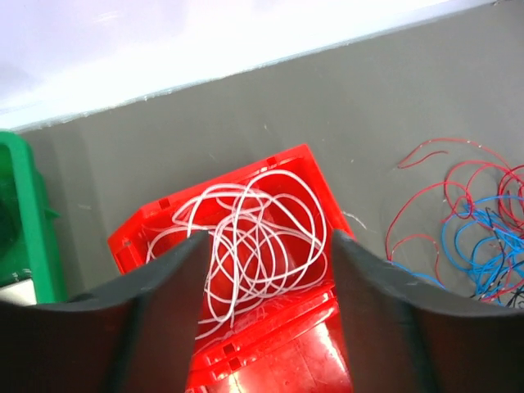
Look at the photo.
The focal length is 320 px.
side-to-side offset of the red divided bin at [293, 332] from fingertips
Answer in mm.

19 millimetres to the right

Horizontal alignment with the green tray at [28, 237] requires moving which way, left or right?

left

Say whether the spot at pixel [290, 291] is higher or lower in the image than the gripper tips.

lower

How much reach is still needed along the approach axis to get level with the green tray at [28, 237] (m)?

0.040 metres

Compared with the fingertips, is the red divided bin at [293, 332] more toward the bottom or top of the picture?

bottom

